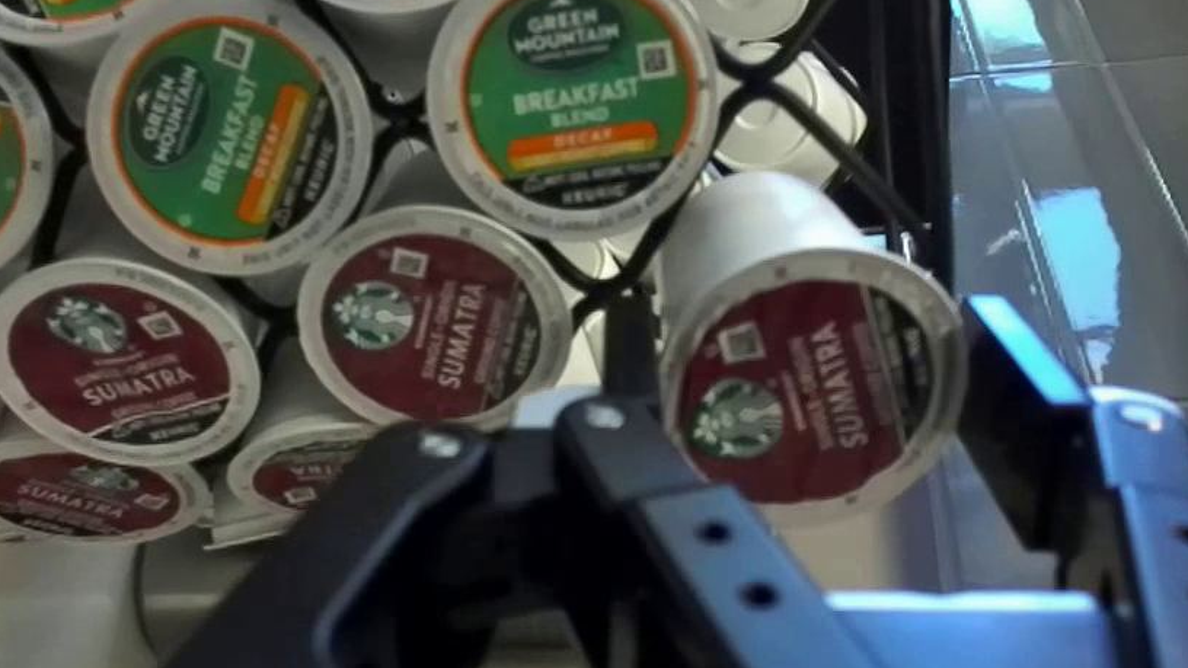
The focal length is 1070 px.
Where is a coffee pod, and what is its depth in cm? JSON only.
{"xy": [810, 363], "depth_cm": 16.4}
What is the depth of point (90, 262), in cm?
19.3
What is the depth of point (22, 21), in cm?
18.9
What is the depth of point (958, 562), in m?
0.665
